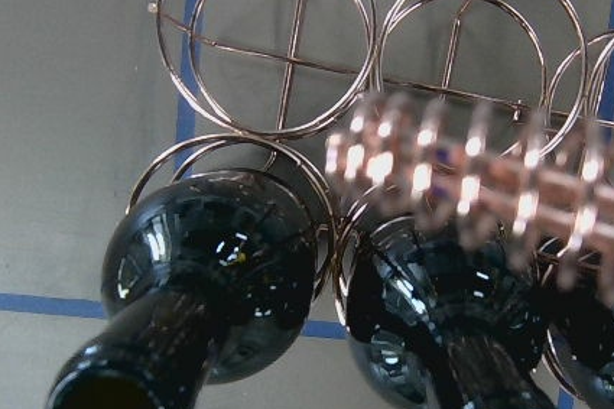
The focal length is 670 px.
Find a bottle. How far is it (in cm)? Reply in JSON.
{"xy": [208, 278], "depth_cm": 19.2}
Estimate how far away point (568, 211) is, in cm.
15.7
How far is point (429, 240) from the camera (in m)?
0.233
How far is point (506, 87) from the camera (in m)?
0.373
